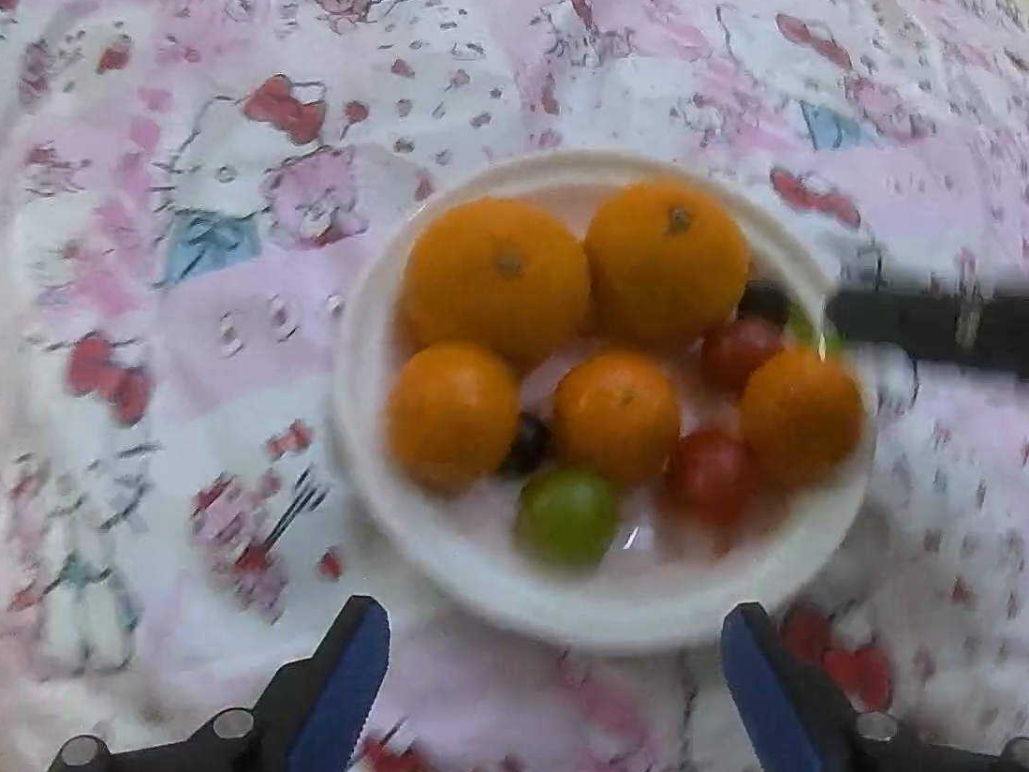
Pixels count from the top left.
> Would the small orange at pixel (614,423) turn out narrow enough for fingers spreading to 0.09 m?
yes
> When the small orange at pixel (614,423) is moved to the pink patterned cloth at pixel (167,153), does it go right or left in the photo?
left
> With the pink patterned cloth at pixel (167,153) as the goal, is the required motion of the white plate at pixel (671,605) to the left or to the right in the image?
left
> Starting from the white plate at pixel (671,605), which way in the image do you go to reach the small orange at pixel (614,423): up or down?
up
> For moving the pink patterned cloth at pixel (167,153) to the white plate at pixel (671,605), state the direction in the image: up or down.
down
